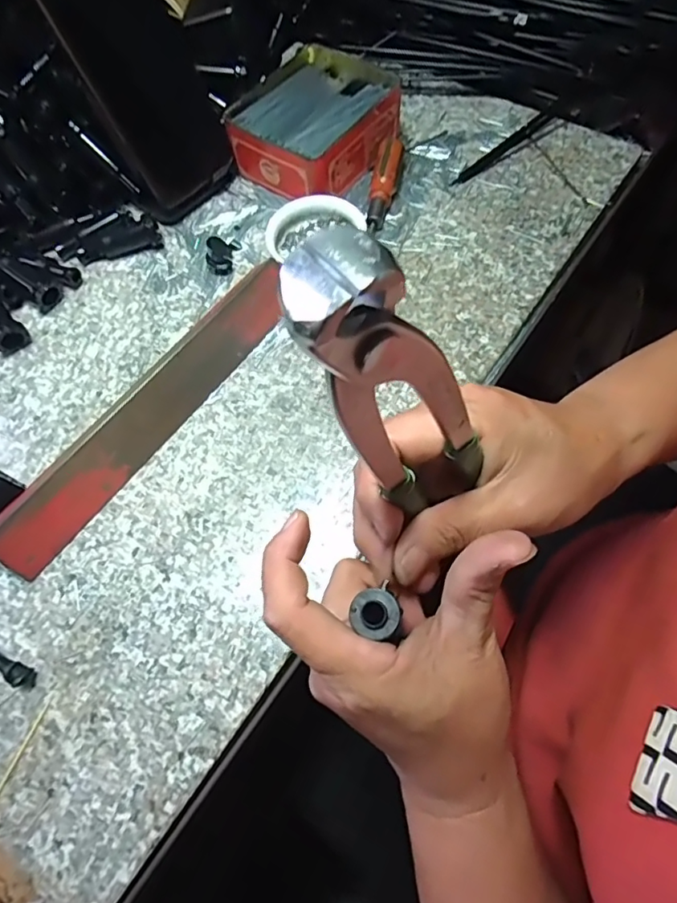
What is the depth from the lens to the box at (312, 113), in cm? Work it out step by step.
Edges: (224, 122), (400, 122)
Actual size across the view ≈ 14.5 cm
Size in the image = 400 − 224 = 176 px
Focal length ≈ 540 px
Depth = focal length × actual size / size in the image = 540 × 14.5 / 176 = 44.5 cm
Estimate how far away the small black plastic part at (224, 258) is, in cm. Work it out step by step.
Edges: (219, 236), (219, 276)
Actual size across the view ≈ 3.0 cm
Size in the image = 276 − 236 = 40 px
Depth = focal length × actual size / size in the image = 540 × 3.0 / 40 = 40.5 cm
